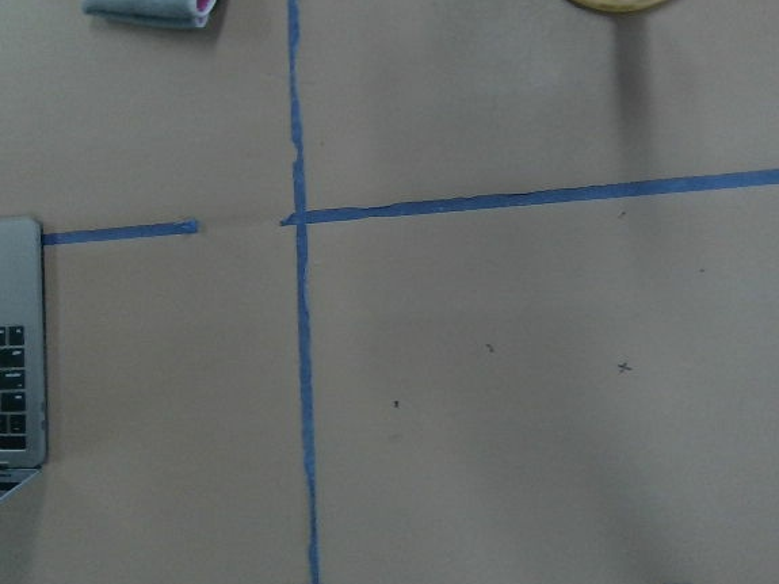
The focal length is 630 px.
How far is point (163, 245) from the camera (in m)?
0.52
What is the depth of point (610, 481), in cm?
43.2
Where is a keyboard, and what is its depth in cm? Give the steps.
Location: (14, 350)
Edge pixels: (13, 325), (13, 449)
Apparent span = 449 - 325 = 124 px
Actual span ≈ 10.4 cm
Distance = focal length × actual span / apparent span = 630 × 10.4 / 124 = 52.8 cm
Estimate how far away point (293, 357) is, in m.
0.49
